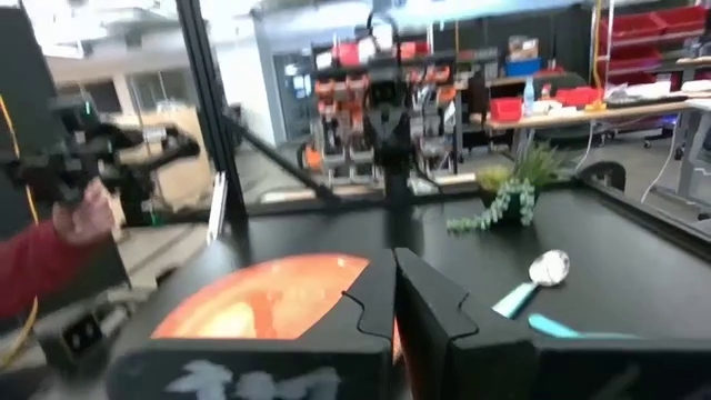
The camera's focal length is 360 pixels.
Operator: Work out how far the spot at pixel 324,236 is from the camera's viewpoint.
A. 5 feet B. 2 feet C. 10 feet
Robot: B
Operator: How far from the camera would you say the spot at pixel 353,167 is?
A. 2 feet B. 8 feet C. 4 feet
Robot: B
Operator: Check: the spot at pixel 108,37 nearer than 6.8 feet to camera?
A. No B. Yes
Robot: A
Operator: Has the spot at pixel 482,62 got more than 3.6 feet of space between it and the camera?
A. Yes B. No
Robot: A
